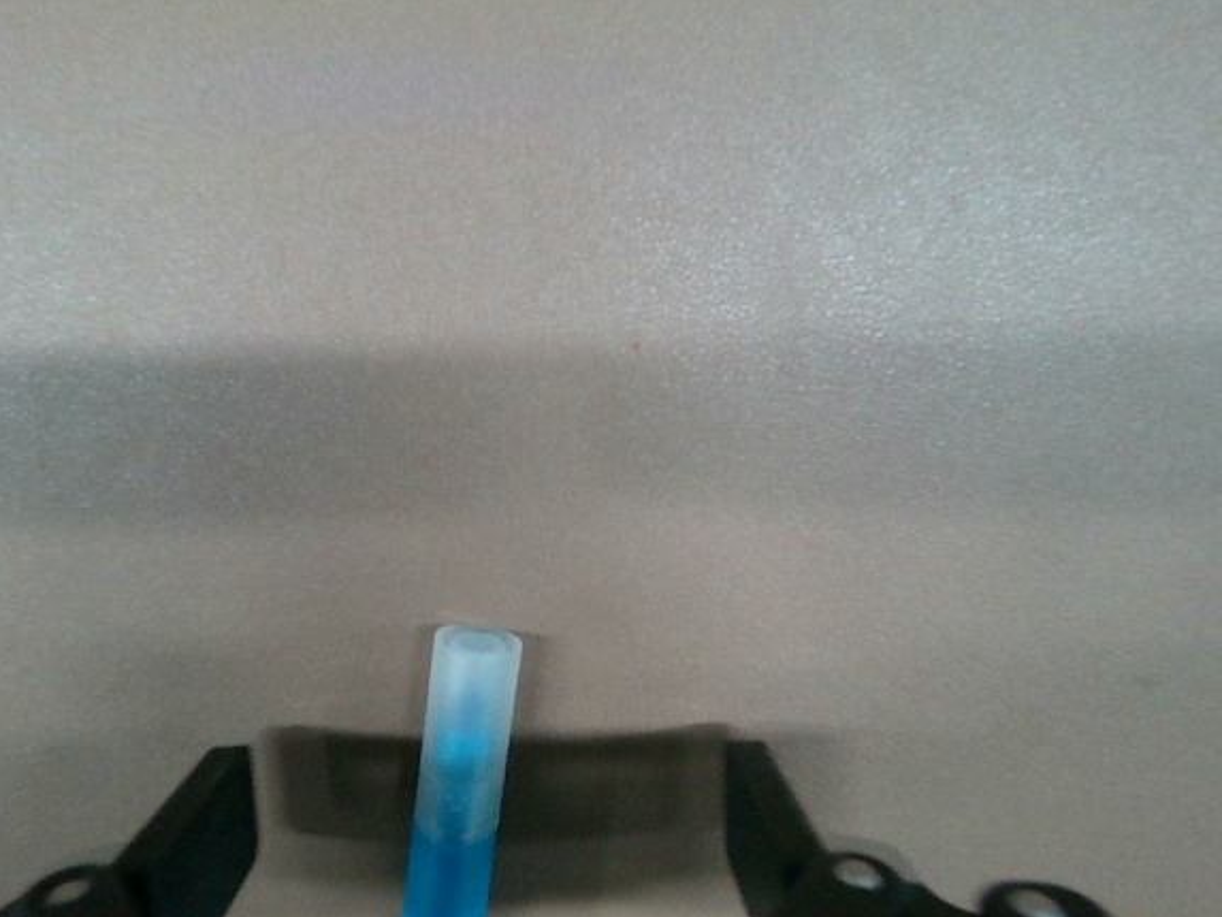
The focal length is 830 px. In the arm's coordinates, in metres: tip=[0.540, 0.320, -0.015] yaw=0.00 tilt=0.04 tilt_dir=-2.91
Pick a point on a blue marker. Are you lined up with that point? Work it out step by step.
Blue marker: pixel (463, 787)
Where the gripper would land: (490, 760)
Gap right in the picture: about -0.002 m
Gap up in the picture: about 0.006 m (measured in the arm's xy plane; from this camera angle, the point appears below the landing spot)
Picture right, in the arm's axes = (cos(yaw), sin(yaw)) = (cos(0.00), sin(0.00)) = (1.000, 0.000)
Picture up, in the arm's axes = (-sin(yaw), cos(yaw)) = (0.000, 1.000)
Move = gap right * picture right + gap up * picture up = -0.002 * (1.000, 0.000) + 0.006 * (0.000, 1.000) = (-0.002, 0.006) m
New position = tip + move = (0.540, 0.320) + (-0.002, 0.006) = (0.538, 0.326) m
Length of the move = sqrt((-0.002)^2 + 0.006^2) = 0.006 m
Lined up (within 0.02 m)? 0.006 < 0.02, so yes
